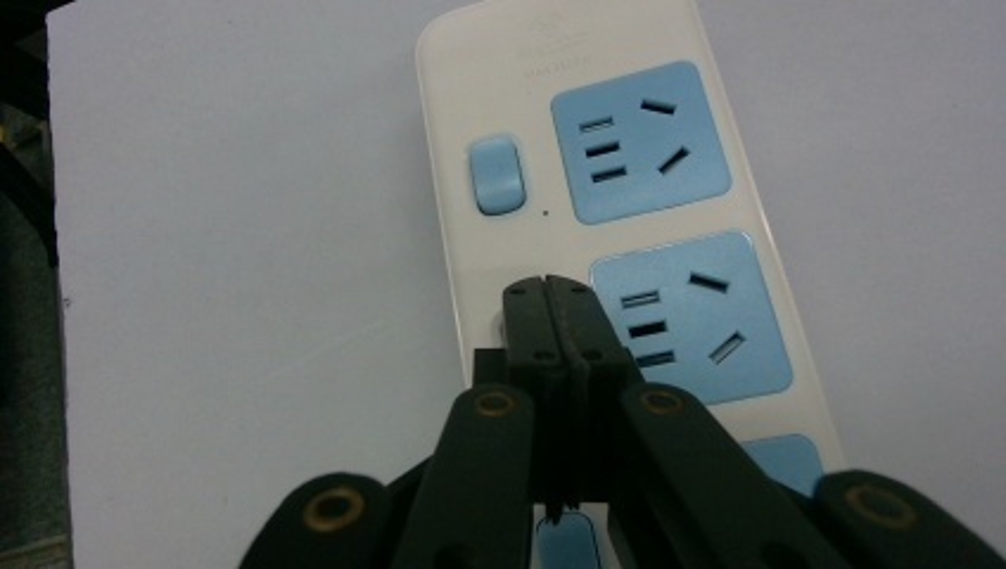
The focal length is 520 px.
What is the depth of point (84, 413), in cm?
16.2
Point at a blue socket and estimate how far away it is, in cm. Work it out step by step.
Pixel: (691, 314)
Opposite edges: (667, 244), (715, 403)
Apparent span = sqrt((715 - 667)**2 + (403 - 244)**2) = 166 px
Real span ~ 3.4 cm
Depth = focal length * real span / apparent span = 520 * 3.4 / 166 = 10.7 cm
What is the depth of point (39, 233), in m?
1.011
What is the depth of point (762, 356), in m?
0.102
